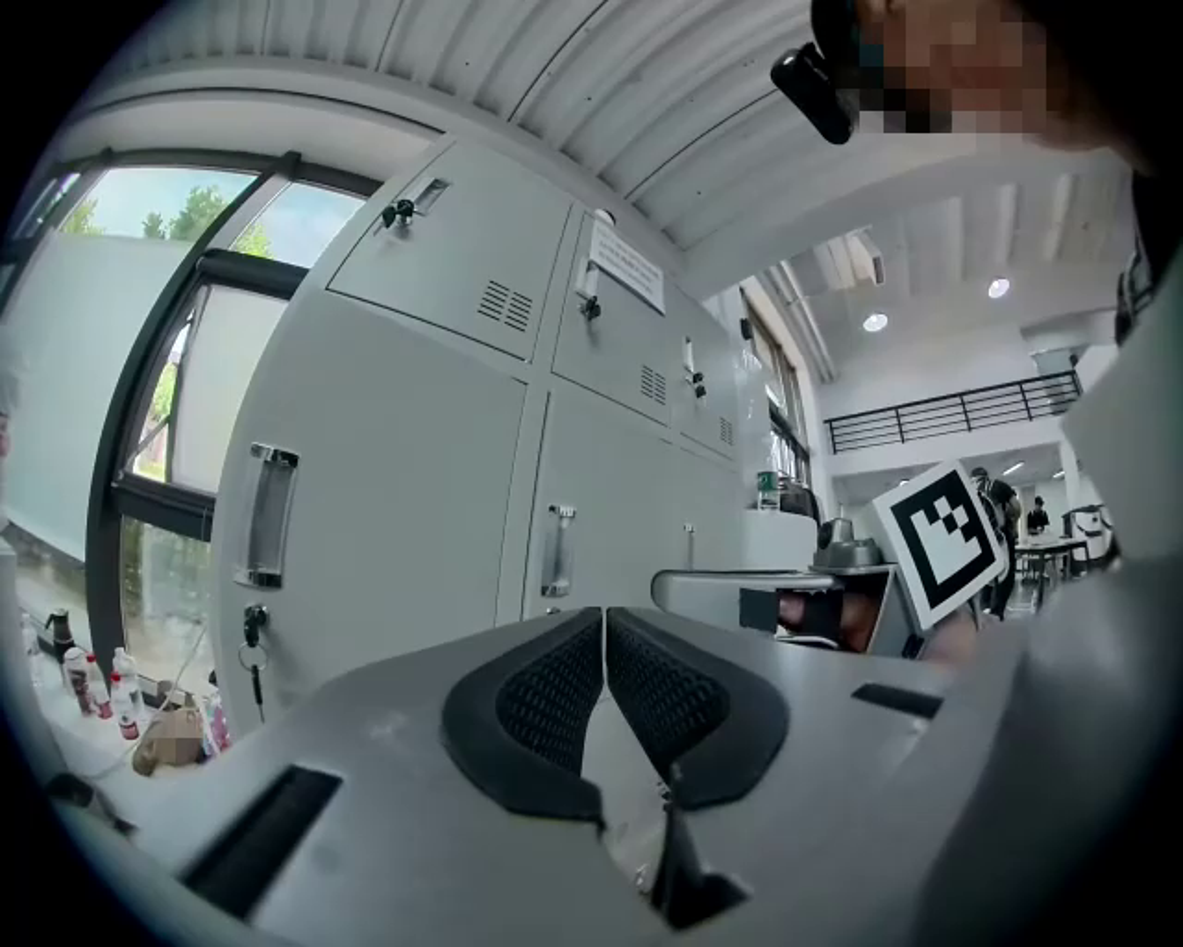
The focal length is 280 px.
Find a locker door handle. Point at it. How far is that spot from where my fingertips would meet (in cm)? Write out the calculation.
Where the fingertips would meet: at (615, 601), depth ≈ 11.0 cm
Locker door handle: at (557, 561), depth ≈ 32.8 cm
Ahead = object depth - fingertip depth = 32.8 - 11.0 = 21.8 cm
Right of the fingertips ≈ -5.5 cm
Down from the fingertips ≈ 5.4 cm
Distance = √(ahead² + right² + down²) = √(21.8² + (-5.5)² + 5.4²) = 23.1 cm
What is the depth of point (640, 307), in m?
0.513
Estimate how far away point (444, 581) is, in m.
0.242
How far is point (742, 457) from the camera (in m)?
0.726
